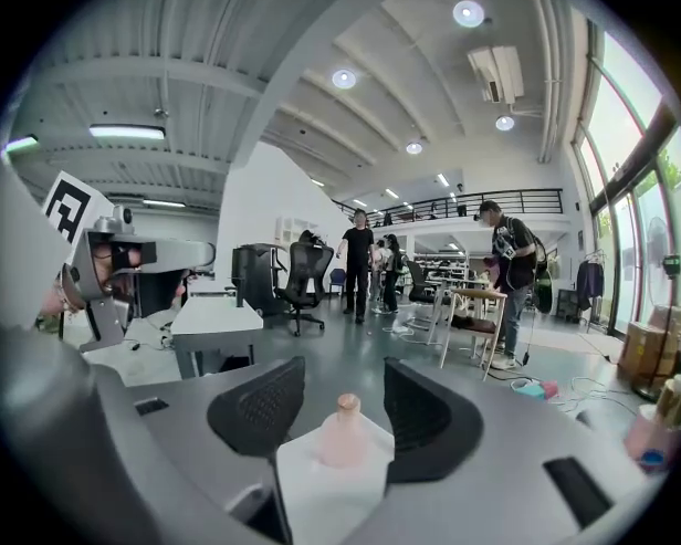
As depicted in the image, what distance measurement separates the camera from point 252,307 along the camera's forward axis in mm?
2209

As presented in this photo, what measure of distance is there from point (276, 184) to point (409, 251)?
5.153 meters

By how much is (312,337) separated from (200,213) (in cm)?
487.6

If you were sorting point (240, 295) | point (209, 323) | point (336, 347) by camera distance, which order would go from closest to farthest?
point (209, 323), point (240, 295), point (336, 347)

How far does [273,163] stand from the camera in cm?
315.7

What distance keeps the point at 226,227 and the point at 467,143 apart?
7.742 m

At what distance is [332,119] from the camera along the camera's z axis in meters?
4.805

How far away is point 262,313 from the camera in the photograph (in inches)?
90.77

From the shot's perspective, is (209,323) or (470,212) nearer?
(209,323)

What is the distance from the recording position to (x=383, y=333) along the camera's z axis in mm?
2089

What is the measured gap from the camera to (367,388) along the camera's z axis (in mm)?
980

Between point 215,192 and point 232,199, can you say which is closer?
point 232,199

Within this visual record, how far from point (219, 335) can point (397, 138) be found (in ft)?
26.269

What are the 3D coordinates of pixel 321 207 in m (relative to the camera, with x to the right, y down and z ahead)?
(-0.514, -1.713, 4.205)

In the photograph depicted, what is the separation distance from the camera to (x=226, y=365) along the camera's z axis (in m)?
0.854

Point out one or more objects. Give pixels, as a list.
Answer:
- small pinkish knob (345, 429)

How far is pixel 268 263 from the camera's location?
7.660 feet

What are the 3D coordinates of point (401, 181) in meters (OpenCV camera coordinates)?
(2.588, -3.875, 6.339)
